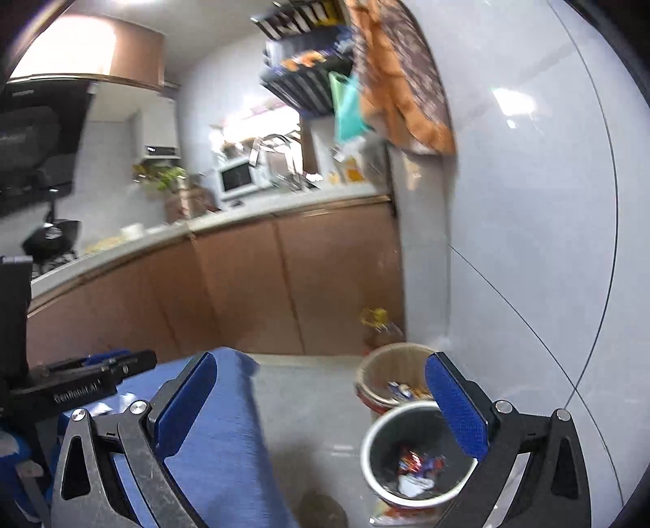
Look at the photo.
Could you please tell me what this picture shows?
It shows a kitchen seen through a wide-angle wrist or gripper camera, with a counter and cabinets in the background and open bins near the gripper's jaws.
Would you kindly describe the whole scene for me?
A light counter with brown cabinet doors curves across a kitchen, holding a plant, a white appliance and a tap, with dark racks and a patterned cloth hanging above. Glossy pale tiles cover the wall on the right, and two open bins with some rubbish inside stand on the floor beside it. Black gripper parts frame the bottom of the view, with a blue cloth at the lower left.
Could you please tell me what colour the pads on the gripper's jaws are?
The pads are blue.
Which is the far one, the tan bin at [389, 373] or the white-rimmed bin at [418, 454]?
the tan bin
